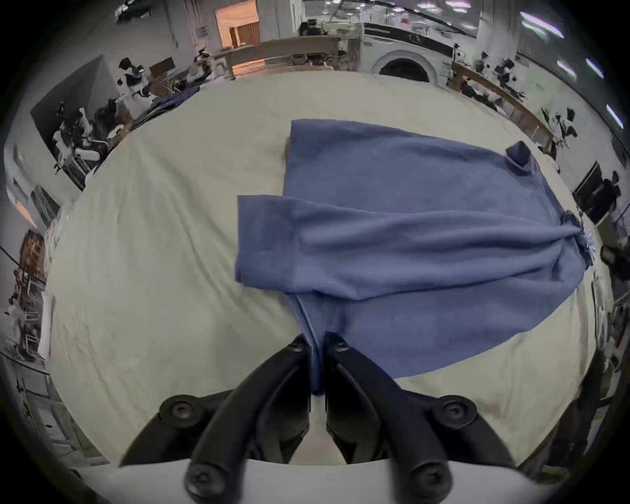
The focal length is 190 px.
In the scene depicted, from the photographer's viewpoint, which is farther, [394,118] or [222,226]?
[394,118]

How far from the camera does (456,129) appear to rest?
0.835ft

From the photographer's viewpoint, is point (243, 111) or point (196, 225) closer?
point (196, 225)

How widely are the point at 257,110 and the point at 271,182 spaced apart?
0.745 ft

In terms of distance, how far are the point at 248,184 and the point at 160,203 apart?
0.392ft

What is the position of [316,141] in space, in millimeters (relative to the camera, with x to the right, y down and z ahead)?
(1, -111, 165)

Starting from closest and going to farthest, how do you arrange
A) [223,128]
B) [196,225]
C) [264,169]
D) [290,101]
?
[196,225] → [264,169] → [223,128] → [290,101]

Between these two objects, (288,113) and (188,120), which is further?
(188,120)

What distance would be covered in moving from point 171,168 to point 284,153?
0.176 metres

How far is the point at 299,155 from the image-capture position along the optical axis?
0.164m

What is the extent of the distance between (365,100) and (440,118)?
0.170m

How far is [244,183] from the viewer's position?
0.177 meters

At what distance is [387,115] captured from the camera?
255mm

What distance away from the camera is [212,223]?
157 mm

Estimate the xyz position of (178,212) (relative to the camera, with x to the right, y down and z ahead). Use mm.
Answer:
(-146, -43, 163)

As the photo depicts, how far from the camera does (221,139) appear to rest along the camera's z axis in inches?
8.90

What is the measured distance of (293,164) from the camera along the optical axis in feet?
0.533

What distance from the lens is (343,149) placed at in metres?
0.168

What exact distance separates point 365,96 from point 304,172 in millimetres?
327

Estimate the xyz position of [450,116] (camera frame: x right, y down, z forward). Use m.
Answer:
(0.321, -0.323, 0.288)

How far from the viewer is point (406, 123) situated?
0.801 feet

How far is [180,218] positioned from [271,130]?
174 millimetres

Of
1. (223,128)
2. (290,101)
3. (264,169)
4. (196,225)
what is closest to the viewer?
(196,225)
